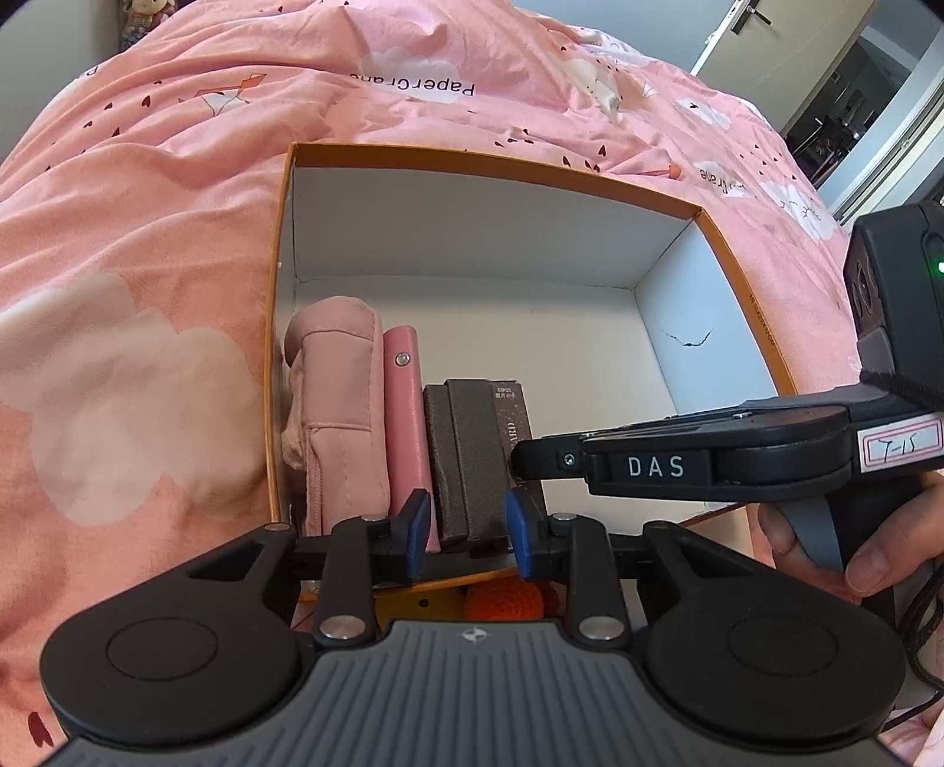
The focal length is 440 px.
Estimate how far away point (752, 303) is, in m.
0.263
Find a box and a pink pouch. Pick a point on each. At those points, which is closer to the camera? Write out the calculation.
Box: at (605, 294), depth ≈ 37.3 cm
Pink pouch: at (332, 438), depth ≈ 16.2 cm
Depths: 16.2 < 37.3
Closer to the camera: pink pouch
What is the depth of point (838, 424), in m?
0.082
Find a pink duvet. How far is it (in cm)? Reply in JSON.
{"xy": [139, 193], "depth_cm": 20.6}
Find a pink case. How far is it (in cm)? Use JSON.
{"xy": [407, 451], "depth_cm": 18.1}
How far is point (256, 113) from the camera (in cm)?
28.4
